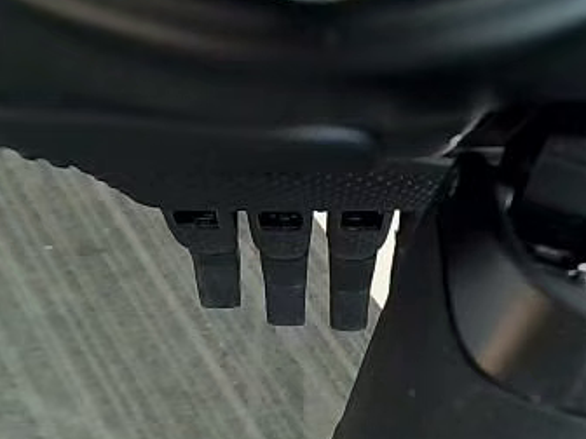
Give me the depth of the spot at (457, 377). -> 0.066 meters
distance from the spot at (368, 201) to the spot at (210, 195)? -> 0.028 meters
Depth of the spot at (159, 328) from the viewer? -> 0.655 meters
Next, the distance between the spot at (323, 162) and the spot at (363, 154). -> 0.006 meters
